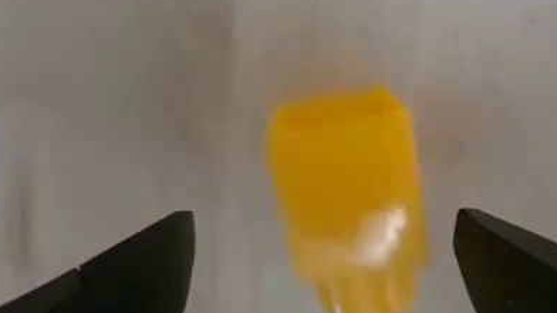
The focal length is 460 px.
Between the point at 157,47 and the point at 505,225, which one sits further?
the point at 157,47

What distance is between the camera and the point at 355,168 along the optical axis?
95mm

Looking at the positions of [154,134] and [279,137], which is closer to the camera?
[279,137]

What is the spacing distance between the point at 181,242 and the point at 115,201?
0.179ft

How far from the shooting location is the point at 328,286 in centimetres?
10.9

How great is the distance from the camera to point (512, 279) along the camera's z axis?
3.26 inches

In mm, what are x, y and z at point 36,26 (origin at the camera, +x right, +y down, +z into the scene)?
(-66, -36, 124)

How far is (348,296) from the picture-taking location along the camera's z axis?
10.9cm

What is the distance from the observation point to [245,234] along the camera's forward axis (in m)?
0.139

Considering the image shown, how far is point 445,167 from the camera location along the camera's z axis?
0.419 feet

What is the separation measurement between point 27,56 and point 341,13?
0.287 ft

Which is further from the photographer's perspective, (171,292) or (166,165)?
(166,165)

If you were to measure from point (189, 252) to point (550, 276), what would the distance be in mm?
68

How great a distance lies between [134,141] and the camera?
0.435 feet

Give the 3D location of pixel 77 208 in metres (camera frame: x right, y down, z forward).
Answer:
(-0.062, 0.016, 0.141)

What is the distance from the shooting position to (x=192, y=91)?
0.126 meters

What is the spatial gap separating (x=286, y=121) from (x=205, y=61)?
35 mm

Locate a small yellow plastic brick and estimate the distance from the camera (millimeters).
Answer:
(348, 199), 97 millimeters
